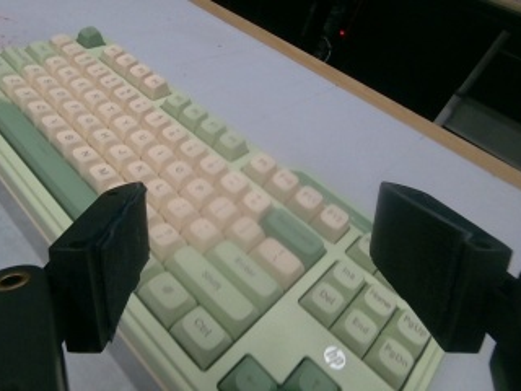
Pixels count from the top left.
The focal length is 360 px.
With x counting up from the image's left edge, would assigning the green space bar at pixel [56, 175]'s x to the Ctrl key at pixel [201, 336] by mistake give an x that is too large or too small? Too small.
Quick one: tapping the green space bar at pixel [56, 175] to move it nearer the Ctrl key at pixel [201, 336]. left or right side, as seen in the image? Left.
